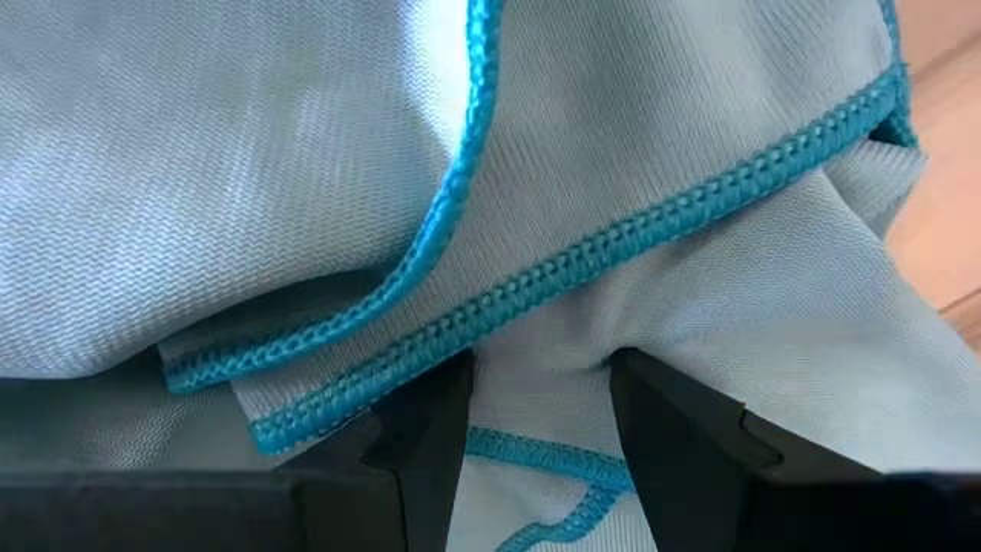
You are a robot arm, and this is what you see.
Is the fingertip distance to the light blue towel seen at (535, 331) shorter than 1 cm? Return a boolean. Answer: False
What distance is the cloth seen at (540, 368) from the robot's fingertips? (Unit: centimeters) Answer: 1.2
